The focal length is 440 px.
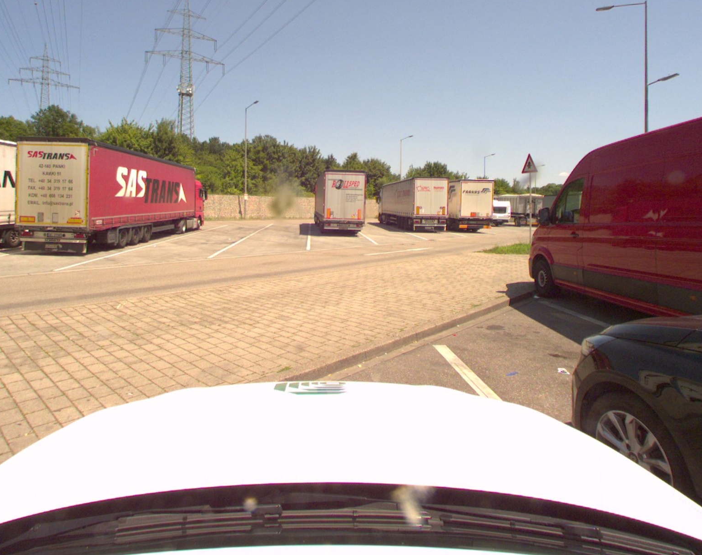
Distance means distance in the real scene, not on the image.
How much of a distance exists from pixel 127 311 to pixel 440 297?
4.97 meters

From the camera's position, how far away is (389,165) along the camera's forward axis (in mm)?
72371

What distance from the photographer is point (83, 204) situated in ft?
44.6

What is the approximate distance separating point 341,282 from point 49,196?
11431mm

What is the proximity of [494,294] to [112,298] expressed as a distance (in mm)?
6747

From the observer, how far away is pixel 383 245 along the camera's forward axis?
21635 mm

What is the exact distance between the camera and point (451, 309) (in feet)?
22.6

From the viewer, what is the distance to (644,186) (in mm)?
5720

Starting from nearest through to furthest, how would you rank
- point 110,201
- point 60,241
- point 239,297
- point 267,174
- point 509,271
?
point 239,297
point 509,271
point 60,241
point 110,201
point 267,174

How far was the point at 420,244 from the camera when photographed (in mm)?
22481

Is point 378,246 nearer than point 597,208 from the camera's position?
No

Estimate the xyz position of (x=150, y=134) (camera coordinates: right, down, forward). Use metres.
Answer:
(-20.46, -14.21, 41.41)

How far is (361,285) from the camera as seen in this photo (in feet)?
28.6

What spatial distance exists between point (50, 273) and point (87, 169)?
14.1 ft

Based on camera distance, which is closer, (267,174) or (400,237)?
(400,237)

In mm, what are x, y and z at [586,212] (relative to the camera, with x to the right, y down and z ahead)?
(3494, -993, 6993)

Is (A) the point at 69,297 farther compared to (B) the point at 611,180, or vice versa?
(A) the point at 69,297

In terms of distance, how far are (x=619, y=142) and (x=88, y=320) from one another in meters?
7.54

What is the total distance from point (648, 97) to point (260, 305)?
83.6 ft

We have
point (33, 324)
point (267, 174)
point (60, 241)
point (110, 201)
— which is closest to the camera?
point (33, 324)

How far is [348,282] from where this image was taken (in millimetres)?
8943

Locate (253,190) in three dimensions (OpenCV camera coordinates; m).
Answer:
(-11.71, -10.14, 50.43)

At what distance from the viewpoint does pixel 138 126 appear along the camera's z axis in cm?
4169
